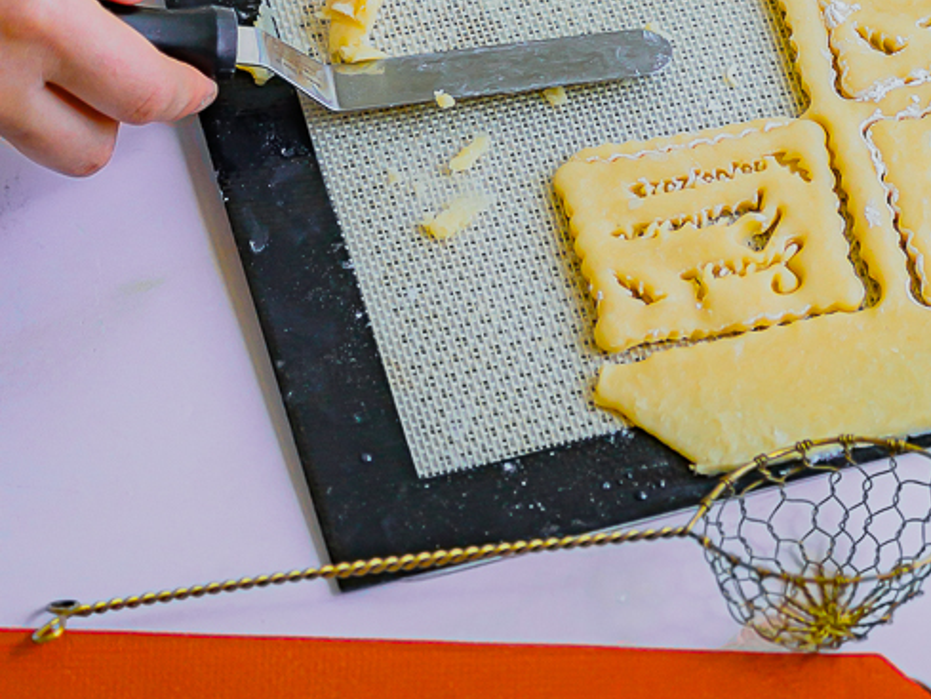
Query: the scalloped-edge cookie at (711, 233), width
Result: approximately 6.6 centimetres
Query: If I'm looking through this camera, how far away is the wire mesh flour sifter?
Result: approximately 59.8 centimetres
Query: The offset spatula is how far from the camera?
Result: approximately 62.2 centimetres
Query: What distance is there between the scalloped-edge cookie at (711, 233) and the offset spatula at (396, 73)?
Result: approximately 8.8 centimetres
